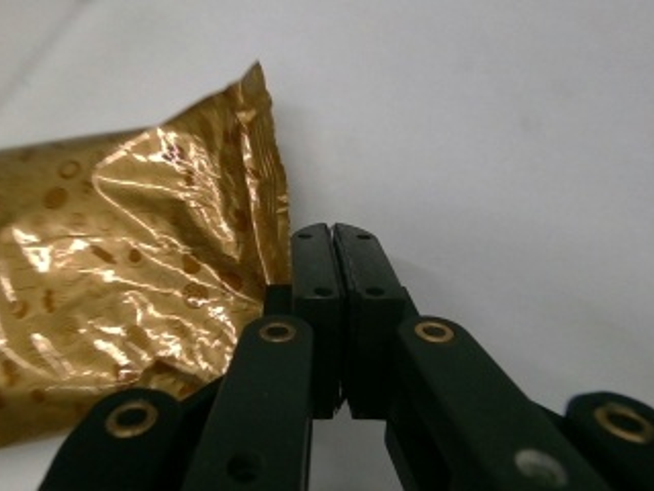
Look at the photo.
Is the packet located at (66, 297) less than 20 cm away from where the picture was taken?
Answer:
yes
